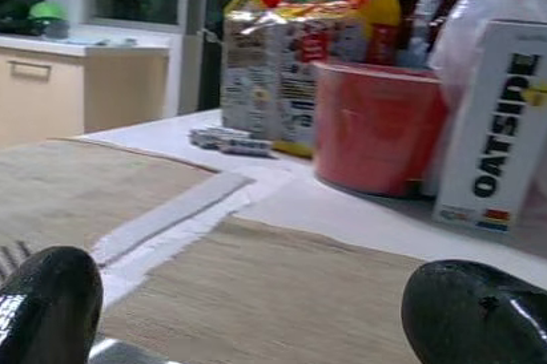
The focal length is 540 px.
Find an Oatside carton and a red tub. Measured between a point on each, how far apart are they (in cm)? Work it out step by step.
Oatside carton: at (511, 97), depth: about 29.8 cm
Red tub: at (378, 113), depth: about 35.7 cm
Offset in the image plane: about 5.7 cm
Depth offset = 35.7 - 29.8 = 5.9 cm
Straight-line distance = sqrt(offset in the image plane^2 + depth offset^2) = sqrt(5.7^2 + 5.9^2) = 8.2 cm
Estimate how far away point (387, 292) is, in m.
0.23
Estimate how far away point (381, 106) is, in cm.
35.5
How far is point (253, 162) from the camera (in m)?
0.45
